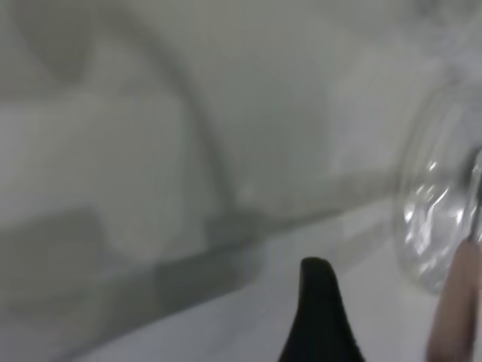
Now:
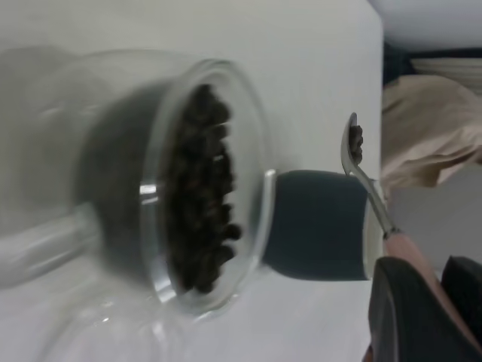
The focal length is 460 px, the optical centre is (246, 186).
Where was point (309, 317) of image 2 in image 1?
out of view
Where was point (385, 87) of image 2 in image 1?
out of view
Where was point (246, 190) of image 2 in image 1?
out of view
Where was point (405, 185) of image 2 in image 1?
out of view
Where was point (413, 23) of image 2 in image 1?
out of view
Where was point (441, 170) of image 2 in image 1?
out of view
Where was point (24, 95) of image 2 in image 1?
out of view
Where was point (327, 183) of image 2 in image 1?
out of view
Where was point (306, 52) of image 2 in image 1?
out of view
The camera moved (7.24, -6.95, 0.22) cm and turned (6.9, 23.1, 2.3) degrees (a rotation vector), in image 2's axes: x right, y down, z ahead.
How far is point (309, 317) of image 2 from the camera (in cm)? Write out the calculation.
Same point in image 1: out of view, so can't triangulate
Depth ≈ 53.8 cm
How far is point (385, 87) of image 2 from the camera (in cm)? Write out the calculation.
Same point in image 1: out of view, so can't triangulate
Depth ≈ 112.8 cm
